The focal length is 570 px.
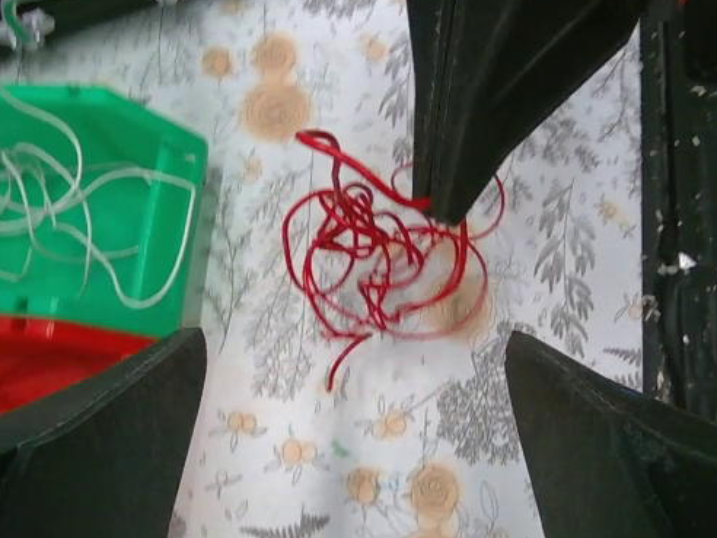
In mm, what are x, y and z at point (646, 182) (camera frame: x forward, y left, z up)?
(355, -180, 54)

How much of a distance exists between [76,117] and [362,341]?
0.199 meters

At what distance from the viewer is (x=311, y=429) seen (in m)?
0.324

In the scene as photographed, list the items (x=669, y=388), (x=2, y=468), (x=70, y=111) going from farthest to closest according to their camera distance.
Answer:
(x=669, y=388), (x=70, y=111), (x=2, y=468)

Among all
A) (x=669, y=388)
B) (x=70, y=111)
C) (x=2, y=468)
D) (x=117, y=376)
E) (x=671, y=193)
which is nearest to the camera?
(x=2, y=468)

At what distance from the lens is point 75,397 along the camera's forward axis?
96mm

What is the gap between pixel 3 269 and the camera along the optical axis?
0.349 meters

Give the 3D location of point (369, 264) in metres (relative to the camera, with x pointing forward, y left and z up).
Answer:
(0.346, -0.007, 0.002)

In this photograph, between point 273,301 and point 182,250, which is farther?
point 273,301

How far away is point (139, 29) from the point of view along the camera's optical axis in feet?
1.287

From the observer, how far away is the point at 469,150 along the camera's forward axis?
163 millimetres

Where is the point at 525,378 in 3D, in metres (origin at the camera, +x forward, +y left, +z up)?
(0.134, -0.039, -0.026)

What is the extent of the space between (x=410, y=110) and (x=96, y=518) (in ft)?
1.065

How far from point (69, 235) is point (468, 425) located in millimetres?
268

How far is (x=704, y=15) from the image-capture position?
37.8 centimetres

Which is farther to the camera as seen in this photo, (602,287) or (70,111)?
(602,287)

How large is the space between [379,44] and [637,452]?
352mm

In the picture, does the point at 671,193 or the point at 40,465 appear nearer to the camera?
the point at 40,465

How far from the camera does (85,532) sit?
86mm

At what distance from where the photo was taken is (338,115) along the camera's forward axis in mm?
372

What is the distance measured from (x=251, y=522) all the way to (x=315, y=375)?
0.287 ft

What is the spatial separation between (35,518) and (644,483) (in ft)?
0.268

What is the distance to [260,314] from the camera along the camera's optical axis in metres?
0.341
